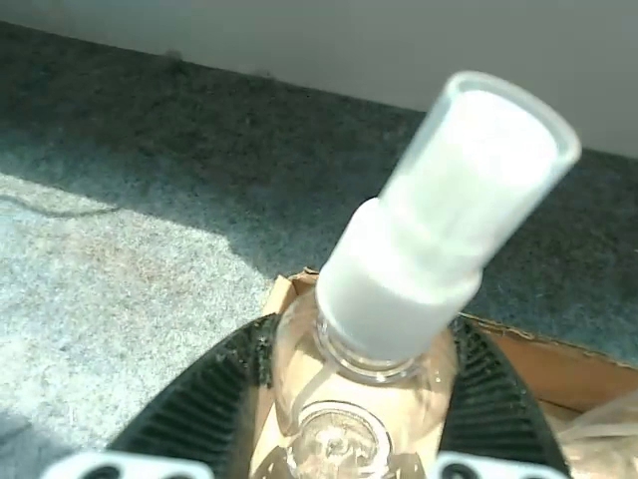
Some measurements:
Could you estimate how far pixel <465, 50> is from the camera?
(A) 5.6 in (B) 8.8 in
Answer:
(B)
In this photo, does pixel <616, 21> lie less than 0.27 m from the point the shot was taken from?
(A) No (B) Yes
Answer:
(B)
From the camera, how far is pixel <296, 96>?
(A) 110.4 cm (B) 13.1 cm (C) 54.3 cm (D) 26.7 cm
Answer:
(D)
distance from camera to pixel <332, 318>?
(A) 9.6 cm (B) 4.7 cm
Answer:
(A)
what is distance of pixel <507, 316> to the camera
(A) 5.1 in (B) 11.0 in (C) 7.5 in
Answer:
(C)
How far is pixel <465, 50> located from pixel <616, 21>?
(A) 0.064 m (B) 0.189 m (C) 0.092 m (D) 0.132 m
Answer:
(A)
